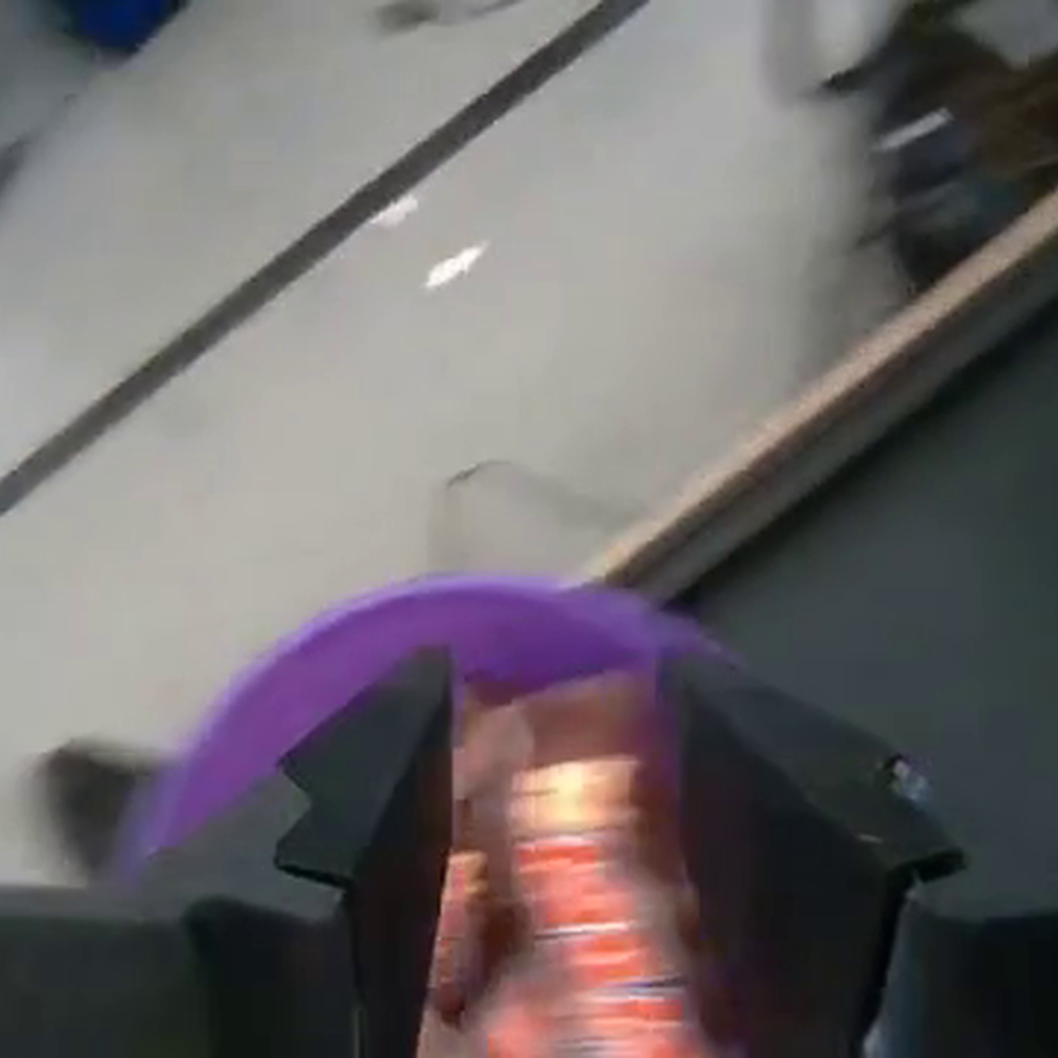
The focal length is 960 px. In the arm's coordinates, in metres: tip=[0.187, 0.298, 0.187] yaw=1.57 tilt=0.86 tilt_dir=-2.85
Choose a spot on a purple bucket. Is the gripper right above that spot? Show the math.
Purple bucket: pixel (533, 633)
Going straight down, the gripper lands at: (659, 819)
Offset right in the picture ≈ -0.023 m
Offset up in the picture ≈ 0.039 m
Picture right, in the arm's axes = (cos(yaw), sin(yaw)) = (cos(1.57), sin(1.57)) = (0.001, 1.000)
Picture up, in the arm's axes = (-sin(yaw), cos(yaw)) = (-1.000, 0.001)
Move = offset right * picture right + offset up * picture up = -0.023 * (0.001, 1.000) + 0.039 * (-1.000, 0.001) = (-0.039, -0.023) m
Goal = tip + move = (0.187, 0.298) + (-0.039, -0.023) = (0.148, 0.275) m
Distance to move = sqrt((-0.039)^2 + (-0.023)^2) = 0.045 m
Lined up (within 0.02 m)? 0.045 >= 0.02, so no
